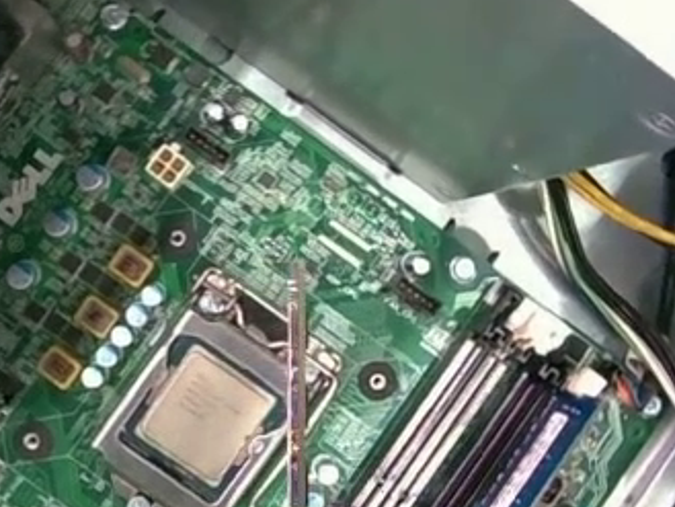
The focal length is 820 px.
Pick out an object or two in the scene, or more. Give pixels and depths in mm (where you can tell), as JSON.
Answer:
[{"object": "ram", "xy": [304, 395]}, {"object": "CPU socket", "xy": [206, 417], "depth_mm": 239}, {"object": "blue stick", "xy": [524, 460], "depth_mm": 240}]

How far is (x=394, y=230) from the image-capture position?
0.255 meters

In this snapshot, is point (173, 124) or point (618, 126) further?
point (173, 124)

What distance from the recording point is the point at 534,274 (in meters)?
0.270

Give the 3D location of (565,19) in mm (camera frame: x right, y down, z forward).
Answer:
(32, -33, 119)

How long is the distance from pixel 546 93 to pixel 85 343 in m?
0.156

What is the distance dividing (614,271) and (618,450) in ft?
0.185

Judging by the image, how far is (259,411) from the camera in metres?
0.242

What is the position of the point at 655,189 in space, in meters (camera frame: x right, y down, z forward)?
(0.103, -0.021, 0.278)

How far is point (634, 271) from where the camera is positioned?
0.904ft

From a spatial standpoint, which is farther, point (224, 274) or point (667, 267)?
point (667, 267)

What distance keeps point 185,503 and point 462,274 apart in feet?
0.356

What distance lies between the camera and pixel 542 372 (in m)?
0.246

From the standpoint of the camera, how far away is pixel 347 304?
0.826ft

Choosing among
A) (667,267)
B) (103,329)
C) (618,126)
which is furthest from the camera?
(667,267)

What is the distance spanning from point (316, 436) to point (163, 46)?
128 mm

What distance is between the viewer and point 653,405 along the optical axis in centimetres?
26.3

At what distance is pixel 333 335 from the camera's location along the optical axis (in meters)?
0.251
